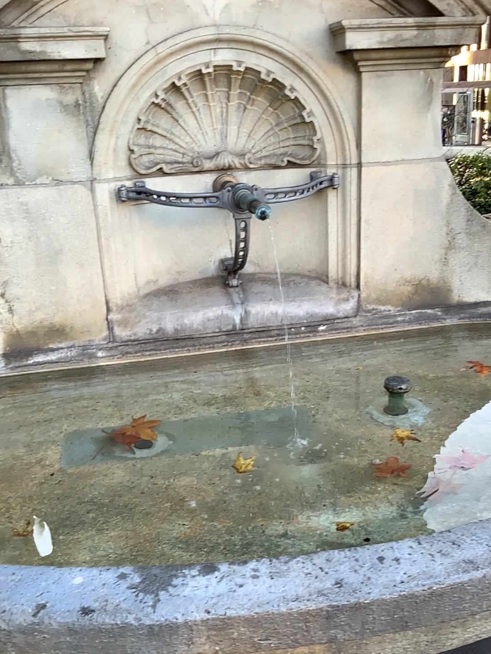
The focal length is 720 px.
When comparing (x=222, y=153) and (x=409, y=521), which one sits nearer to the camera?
(x=409, y=521)

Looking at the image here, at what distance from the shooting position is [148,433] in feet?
8.59

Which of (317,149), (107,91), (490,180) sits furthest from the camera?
(490,180)

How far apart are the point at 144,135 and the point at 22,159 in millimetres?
405

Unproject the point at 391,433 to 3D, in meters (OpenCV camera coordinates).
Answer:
(0.40, 0.29, 1.94)

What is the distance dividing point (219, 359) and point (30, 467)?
763 millimetres

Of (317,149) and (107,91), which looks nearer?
(107,91)

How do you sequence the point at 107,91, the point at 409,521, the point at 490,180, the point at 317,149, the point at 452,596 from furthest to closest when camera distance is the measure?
the point at 490,180
the point at 317,149
the point at 107,91
the point at 409,521
the point at 452,596

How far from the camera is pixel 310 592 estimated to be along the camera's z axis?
1.23 meters

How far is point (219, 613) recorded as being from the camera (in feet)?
3.99

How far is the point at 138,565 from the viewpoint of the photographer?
1.34m

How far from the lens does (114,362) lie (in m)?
2.56

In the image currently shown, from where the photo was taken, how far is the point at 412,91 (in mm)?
2442

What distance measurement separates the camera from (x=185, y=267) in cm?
261

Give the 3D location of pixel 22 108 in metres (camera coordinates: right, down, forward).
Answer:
(-0.68, -0.67, 2.24)

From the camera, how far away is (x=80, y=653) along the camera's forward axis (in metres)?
1.27

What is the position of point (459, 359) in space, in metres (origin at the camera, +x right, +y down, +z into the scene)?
(0.84, 0.13, 2.81)

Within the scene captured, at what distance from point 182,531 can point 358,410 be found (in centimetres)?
137

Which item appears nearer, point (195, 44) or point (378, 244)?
point (195, 44)

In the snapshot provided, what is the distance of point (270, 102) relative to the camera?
249cm

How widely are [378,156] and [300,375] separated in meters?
0.85

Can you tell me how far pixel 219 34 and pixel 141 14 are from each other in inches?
9.8

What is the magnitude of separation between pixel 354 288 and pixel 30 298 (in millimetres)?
1148
